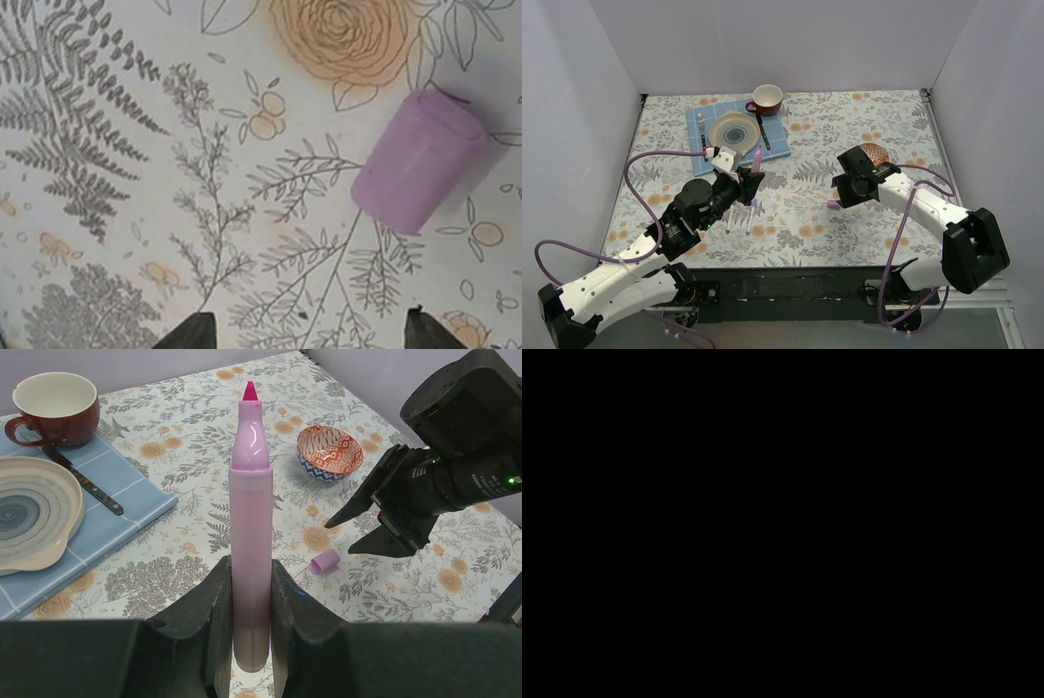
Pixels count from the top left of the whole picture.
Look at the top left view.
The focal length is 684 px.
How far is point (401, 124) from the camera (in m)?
0.182
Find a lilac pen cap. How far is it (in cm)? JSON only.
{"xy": [417, 160], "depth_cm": 18.2}
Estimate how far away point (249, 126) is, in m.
0.217
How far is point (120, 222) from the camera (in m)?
0.280
